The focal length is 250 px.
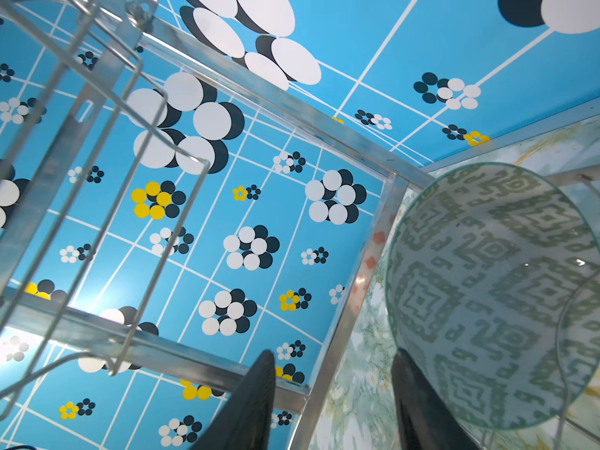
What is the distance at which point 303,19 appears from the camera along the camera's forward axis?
32.3 centimetres

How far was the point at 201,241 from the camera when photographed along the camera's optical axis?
1.902ft

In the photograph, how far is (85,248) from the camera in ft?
1.853

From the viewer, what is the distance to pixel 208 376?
15.3 cm

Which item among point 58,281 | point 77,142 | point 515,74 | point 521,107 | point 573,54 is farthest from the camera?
point 58,281

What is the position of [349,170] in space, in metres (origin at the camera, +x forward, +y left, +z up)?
(0.594, -0.124, 0.123)

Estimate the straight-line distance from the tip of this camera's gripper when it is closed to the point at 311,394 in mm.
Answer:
86

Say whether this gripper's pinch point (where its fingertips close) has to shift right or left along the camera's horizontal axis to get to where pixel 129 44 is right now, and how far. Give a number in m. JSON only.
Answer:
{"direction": "left", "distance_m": 0.105}

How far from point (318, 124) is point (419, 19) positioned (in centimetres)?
19.6

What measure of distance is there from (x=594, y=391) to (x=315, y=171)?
521mm

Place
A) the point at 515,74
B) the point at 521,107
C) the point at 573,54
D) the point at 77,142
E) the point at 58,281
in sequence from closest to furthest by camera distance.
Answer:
the point at 77,142, the point at 573,54, the point at 515,74, the point at 521,107, the point at 58,281

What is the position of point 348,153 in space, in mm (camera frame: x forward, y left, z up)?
(166, -34, 45)

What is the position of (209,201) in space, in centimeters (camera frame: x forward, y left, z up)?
(57.9, 19.4, 5.0)

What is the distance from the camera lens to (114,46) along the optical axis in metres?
0.148

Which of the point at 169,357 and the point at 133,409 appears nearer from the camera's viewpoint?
the point at 169,357

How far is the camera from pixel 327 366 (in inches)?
6.55

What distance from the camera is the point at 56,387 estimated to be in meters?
0.569

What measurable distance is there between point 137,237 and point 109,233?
0.053 meters

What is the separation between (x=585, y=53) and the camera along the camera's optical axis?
0.189 m

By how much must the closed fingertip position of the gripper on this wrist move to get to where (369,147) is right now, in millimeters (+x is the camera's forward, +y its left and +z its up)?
(68, -36, 98)

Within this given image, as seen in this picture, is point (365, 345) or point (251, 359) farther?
point (251, 359)

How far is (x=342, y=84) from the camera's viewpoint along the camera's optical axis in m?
0.402

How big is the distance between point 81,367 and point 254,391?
689 mm

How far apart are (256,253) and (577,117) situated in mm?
545

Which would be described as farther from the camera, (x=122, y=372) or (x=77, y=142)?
(x=122, y=372)

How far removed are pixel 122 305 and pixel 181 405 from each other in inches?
9.42

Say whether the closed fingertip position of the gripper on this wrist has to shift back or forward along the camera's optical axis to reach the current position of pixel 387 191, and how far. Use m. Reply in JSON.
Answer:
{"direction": "forward", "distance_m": 0.077}
